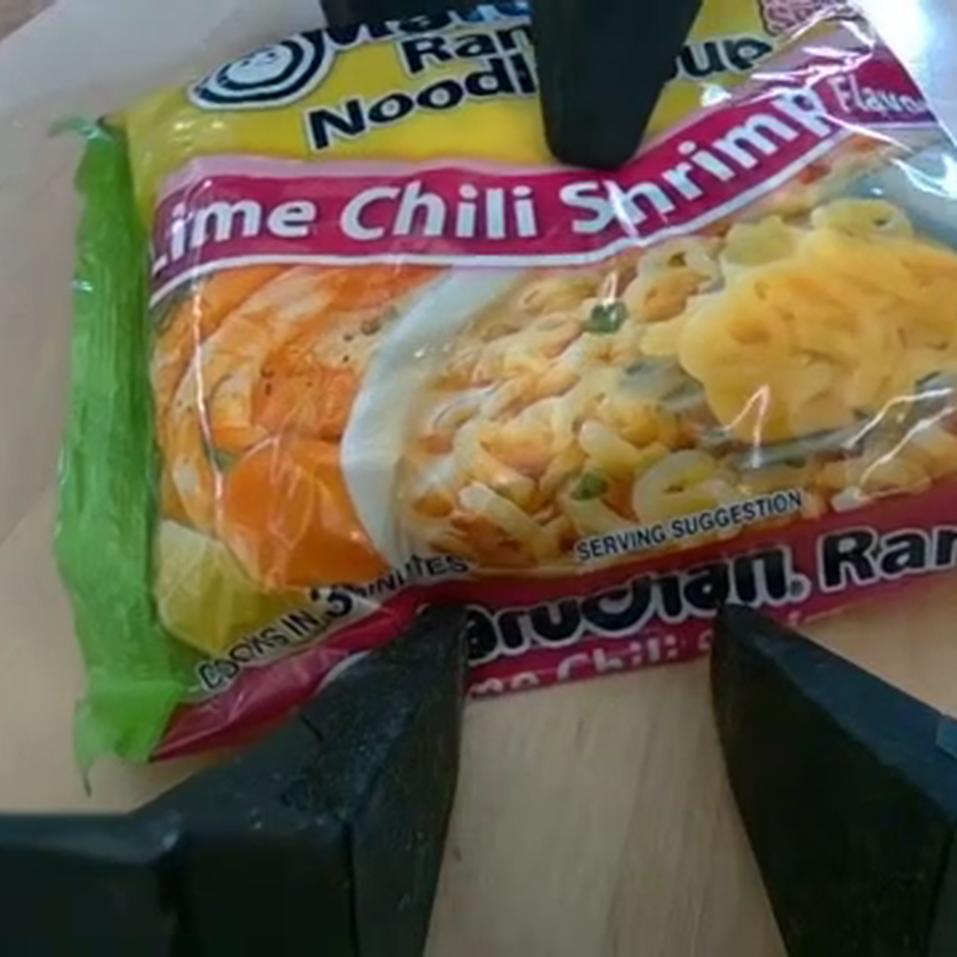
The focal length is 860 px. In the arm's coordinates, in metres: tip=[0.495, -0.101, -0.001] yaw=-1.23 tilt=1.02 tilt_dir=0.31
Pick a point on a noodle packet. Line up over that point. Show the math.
Noodle packet: at (594, 402)
Where the gripper would land: (584, 637)
Offset right in the picture ≈ -0.002 m
Offset up in the picture ≈ 0.013 m
Picture right, in the arm's axes = (cos(yaw), sin(yaw)) = (cos(-1.23), sin(-1.23)) = (0.334, -0.942)
Picture up, in the arm's axes = (-sin(yaw), cos(yaw)) = (0.942, 0.334)
Move = offset right × picture right + offset up × picture up = -0.002 × (0.334, -0.942) + 0.013 × (0.942, 0.334) = (0.012, 0.006) m
New position = tip + move = (0.495, -0.101) + (0.012, 0.006) = (0.507, -0.095) m
Length of the move = √(0.012² + 0.006²) = 0.013 m
Lined up before the move (within 0.02 m)? 0.013 < 0.02, so yes
